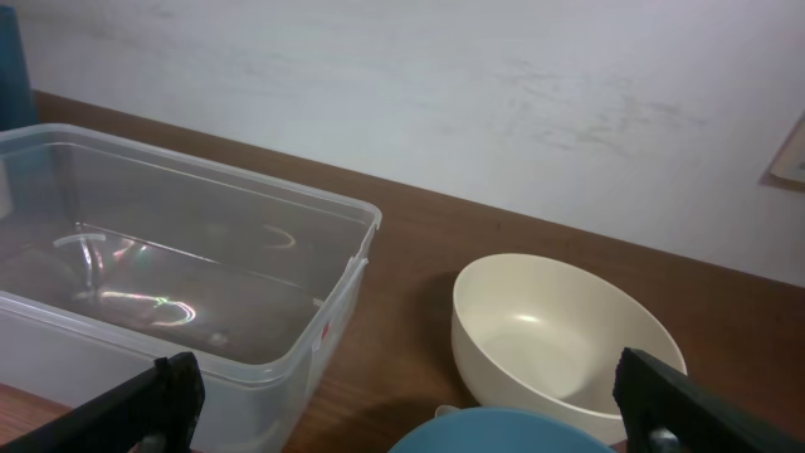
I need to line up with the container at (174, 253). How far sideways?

8.6 inches left

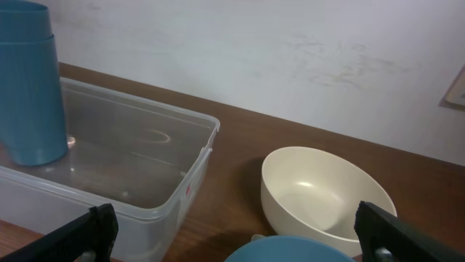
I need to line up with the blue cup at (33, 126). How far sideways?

9.9 inches left

